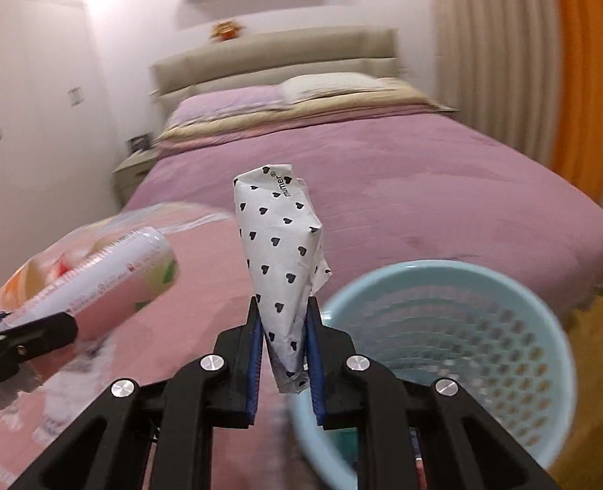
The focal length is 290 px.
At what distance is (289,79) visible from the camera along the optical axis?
1.723m

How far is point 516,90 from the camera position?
1257 millimetres

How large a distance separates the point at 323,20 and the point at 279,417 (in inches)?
96.92

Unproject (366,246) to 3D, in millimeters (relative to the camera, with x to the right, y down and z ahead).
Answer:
(142, 4, 629)

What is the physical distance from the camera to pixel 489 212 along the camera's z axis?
67.1 centimetres

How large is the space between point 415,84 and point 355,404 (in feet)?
8.879

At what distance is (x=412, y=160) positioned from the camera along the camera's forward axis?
0.979 m

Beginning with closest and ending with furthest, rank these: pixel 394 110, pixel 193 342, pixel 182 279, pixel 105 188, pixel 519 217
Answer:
1. pixel 193 342
2. pixel 182 279
3. pixel 519 217
4. pixel 394 110
5. pixel 105 188

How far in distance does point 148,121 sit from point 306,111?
1415mm

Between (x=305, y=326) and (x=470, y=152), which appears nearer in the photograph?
(x=305, y=326)

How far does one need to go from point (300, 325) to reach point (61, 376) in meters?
0.311

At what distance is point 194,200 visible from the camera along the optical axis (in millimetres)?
935

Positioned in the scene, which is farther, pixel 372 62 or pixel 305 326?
pixel 372 62

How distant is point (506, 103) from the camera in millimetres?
1390

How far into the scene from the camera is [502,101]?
142.2 cm

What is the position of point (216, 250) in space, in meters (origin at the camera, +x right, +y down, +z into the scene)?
(-0.105, 0.007, 0.351)

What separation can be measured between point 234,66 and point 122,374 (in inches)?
81.78

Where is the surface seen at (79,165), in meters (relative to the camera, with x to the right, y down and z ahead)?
(-1.443, -0.511, 1.444)

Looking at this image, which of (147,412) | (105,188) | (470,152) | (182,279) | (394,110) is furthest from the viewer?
(105,188)

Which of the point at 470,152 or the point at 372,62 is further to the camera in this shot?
the point at 372,62

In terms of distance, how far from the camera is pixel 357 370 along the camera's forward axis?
0.238ft

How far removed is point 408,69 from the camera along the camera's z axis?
2.057 meters
